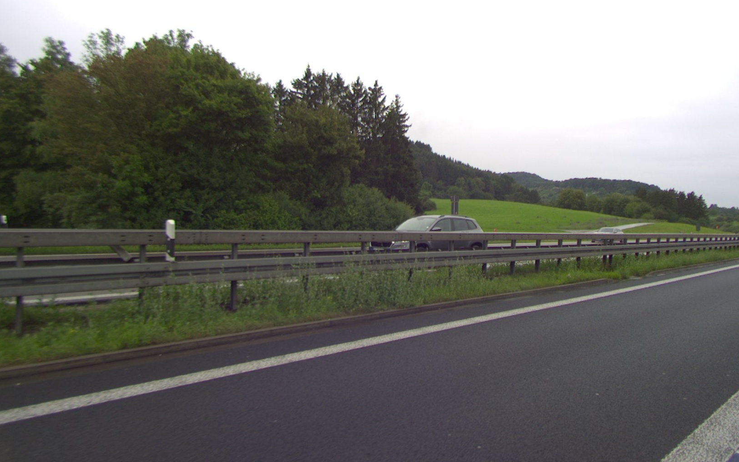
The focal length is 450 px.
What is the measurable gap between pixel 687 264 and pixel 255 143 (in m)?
22.9

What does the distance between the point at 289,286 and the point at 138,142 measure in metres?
17.7

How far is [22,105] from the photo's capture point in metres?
31.5

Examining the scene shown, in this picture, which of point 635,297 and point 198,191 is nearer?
point 635,297

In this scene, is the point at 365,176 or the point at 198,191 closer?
the point at 198,191

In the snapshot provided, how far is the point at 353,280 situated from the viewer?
7.60m

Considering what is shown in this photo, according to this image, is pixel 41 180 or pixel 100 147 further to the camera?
pixel 41 180

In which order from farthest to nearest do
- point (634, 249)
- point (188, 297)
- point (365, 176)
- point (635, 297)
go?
point (365, 176), point (634, 249), point (635, 297), point (188, 297)

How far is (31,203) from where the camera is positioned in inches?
1213

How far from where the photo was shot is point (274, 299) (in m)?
6.73

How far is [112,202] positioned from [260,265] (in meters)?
16.9

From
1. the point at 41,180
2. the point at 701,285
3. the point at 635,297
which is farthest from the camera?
the point at 41,180

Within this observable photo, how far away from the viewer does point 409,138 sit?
62168 mm

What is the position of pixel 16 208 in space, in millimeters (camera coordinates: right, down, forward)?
(-23421, -1411, 31029)

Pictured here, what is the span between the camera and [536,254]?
1229 cm

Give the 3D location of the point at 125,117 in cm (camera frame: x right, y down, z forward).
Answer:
(-1268, -570, 2401)

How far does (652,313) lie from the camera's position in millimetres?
7844

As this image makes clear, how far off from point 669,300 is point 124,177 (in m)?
21.4

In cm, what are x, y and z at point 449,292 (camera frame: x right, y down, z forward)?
(160, 117, 893)

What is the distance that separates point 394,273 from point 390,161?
171 feet

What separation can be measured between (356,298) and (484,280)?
3.70m

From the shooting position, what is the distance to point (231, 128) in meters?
27.1

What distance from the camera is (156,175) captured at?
22111 millimetres
